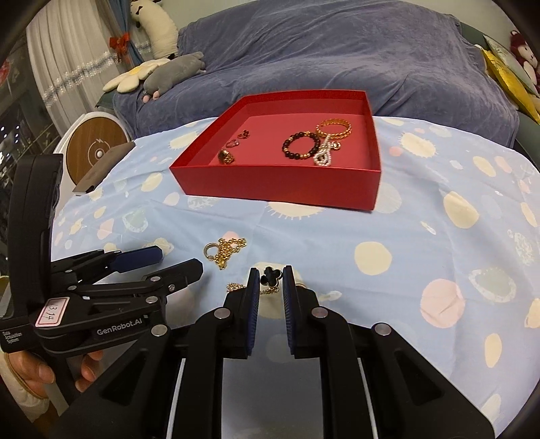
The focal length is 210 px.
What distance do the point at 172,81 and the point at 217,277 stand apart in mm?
1260

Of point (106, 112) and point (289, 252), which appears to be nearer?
point (289, 252)

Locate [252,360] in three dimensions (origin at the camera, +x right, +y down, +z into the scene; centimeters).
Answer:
(-1.3, 10.6, 12.9)

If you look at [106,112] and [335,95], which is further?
[106,112]

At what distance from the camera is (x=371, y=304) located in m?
0.139

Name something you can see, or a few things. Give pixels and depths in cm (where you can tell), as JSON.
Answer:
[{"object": "red box", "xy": [280, 184], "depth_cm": 20.3}, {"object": "black clover pendant", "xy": [271, 276], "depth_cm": 12.4}, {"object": "ring", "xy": [207, 248]}]

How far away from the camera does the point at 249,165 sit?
7.69 inches

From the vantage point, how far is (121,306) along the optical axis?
0.267ft

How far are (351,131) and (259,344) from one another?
310 mm

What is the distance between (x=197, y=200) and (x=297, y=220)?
0.435 ft

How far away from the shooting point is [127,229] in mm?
251

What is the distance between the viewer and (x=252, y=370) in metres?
0.124

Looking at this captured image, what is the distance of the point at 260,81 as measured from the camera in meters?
0.716

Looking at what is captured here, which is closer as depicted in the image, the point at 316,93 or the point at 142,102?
the point at 316,93

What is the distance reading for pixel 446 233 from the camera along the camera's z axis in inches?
6.11

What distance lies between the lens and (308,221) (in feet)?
0.662

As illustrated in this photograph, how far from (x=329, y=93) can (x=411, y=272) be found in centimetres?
31.7

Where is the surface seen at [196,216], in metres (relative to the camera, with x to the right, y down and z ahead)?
(-0.087, -0.003, 0.237)
